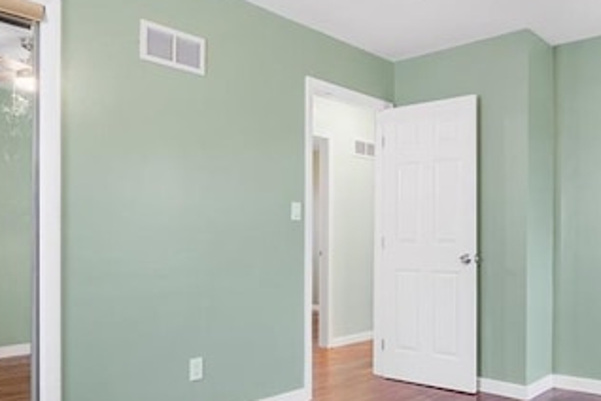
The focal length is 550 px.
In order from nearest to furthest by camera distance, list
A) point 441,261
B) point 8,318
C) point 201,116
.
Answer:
point 8,318 → point 201,116 → point 441,261

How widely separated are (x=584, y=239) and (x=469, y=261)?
36.0 inches

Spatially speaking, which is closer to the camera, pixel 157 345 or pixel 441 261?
pixel 157 345

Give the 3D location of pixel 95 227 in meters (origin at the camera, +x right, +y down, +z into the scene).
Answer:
(-1.00, 0.16, 3.01)

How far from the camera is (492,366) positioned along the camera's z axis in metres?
3.88

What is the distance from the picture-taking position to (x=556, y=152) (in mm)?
4143

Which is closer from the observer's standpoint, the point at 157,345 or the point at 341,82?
the point at 157,345

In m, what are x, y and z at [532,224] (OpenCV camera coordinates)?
(1.69, 0.17, 3.82)

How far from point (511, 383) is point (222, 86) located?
9.27 ft

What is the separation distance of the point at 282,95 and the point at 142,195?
1.22m

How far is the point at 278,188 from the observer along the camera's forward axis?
3821mm

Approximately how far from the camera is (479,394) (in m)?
3.85

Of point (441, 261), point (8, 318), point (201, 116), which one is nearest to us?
point (8, 318)

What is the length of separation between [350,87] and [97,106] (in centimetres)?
197

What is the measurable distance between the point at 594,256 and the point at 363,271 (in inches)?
115

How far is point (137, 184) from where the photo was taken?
317cm

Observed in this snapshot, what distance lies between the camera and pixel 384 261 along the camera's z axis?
4533 millimetres

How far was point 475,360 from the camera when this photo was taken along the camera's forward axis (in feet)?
12.7

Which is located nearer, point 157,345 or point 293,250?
point 157,345

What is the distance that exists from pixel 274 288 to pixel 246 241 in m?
0.39

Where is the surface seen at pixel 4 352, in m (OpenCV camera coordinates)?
(-1.38, 0.74, 2.86)

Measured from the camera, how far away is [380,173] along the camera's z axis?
4.61 m

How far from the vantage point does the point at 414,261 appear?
14.2ft
